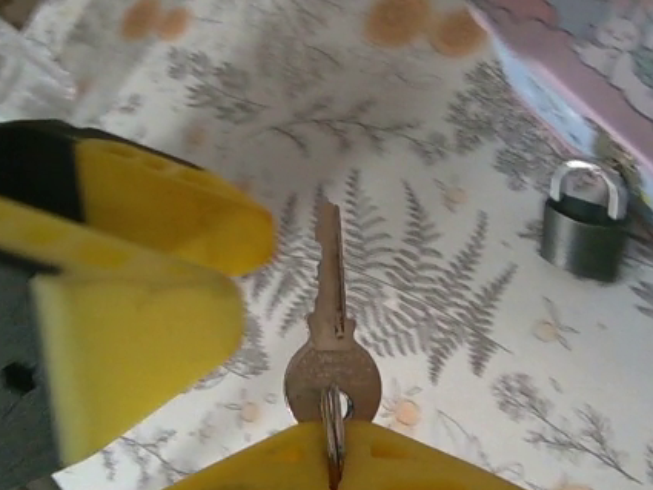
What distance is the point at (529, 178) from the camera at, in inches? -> That's 10.4in.
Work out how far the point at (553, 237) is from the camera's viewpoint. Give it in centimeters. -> Looks like 23.3cm.
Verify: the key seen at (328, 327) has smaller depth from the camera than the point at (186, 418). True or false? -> true
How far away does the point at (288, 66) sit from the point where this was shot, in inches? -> About 14.0in.
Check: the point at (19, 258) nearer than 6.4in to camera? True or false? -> true
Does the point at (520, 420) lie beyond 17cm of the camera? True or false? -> true
